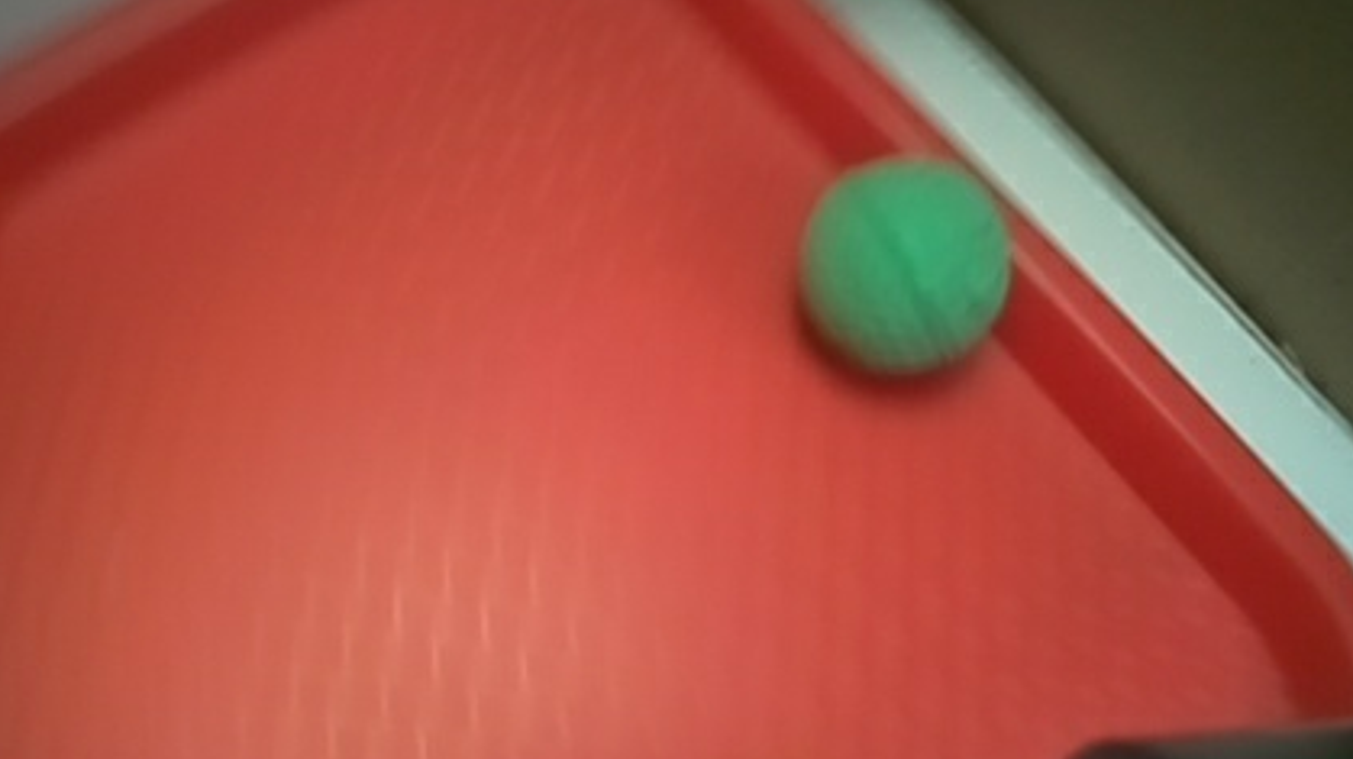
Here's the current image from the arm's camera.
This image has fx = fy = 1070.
> Kindly provide the distance between the green ball at [905, 266] and the red tray at [366, 495]. Roughly is fine. Spell it out.
Twelve centimetres
> How far should the jaws open to grab the green ball at [905, 266]? Roughly is fine. Spell it out.
Four centimetres
